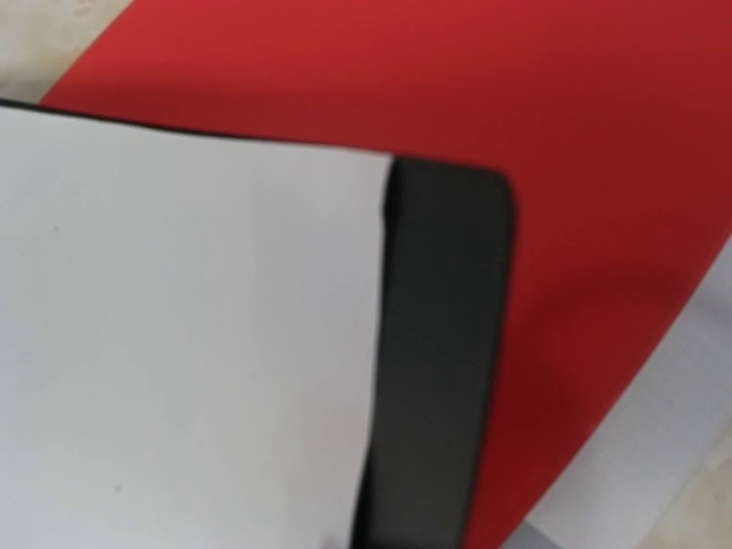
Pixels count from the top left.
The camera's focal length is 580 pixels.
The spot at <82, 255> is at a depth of 176 millimeters.
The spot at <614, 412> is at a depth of 162 millimeters.
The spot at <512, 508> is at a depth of 156 millimeters.
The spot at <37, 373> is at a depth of 173 millimeters.
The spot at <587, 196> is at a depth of 166 millimeters.
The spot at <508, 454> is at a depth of 157 millimeters.
